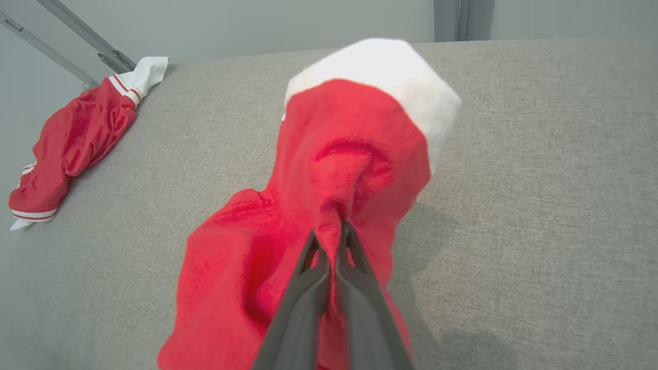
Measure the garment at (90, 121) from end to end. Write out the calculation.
True size ≈ 28.2 cm
Opposite edges: (12, 212), (146, 57)
Size in pixels = √((146 − 12)² + (212 − 57)²) = 205 px
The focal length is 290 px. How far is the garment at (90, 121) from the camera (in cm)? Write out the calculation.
Distance from the camera = focal length × true size / size in pixels = 290 × 28.2 / 205 = 39.9 cm
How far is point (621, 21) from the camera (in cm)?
42.5
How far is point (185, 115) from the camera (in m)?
0.360
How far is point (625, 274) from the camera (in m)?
0.159
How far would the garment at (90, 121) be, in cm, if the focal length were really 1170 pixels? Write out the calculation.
Distance from the camera = focal length × true size / size in pixels = 1170 × 28.2 / 205 = 160.9 cm
